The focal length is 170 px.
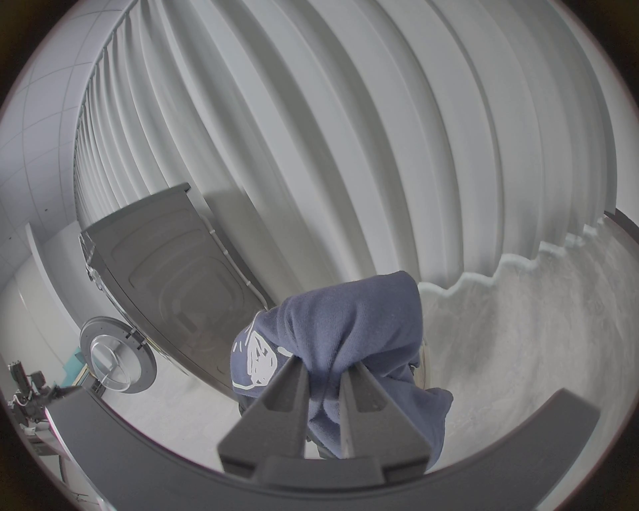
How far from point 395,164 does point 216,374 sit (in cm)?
90.9

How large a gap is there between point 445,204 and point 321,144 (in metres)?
0.46

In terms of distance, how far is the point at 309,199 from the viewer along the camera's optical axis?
0.60 meters

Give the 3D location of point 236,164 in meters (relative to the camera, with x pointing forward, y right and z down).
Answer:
(0.541, -0.297, -0.323)

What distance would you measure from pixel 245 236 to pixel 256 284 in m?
0.23

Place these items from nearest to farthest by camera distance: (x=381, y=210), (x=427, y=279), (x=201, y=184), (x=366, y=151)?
(x=366, y=151) < (x=381, y=210) < (x=201, y=184) < (x=427, y=279)

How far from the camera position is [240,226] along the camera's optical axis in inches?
28.15

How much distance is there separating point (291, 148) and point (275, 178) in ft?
0.53

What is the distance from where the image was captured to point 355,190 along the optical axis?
0.56 meters

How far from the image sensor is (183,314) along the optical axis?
41.6 centimetres

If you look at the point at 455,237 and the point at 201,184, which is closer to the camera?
the point at 455,237

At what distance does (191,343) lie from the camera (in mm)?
406

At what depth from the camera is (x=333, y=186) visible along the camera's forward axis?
56.1 centimetres

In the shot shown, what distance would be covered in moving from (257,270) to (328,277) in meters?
0.34

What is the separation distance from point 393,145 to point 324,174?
0.25 metres

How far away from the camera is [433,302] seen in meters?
0.65

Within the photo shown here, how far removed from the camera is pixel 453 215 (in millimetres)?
499

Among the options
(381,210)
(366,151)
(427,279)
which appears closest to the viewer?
(366,151)

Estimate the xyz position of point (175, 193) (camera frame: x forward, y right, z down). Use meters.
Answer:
(0.465, -0.491, -0.210)

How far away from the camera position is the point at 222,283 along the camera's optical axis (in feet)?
1.88

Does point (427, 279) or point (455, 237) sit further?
point (427, 279)

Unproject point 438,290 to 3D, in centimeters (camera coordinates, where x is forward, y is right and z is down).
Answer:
(66.4, 52.7, 15.7)

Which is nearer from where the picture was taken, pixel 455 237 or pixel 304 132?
pixel 304 132
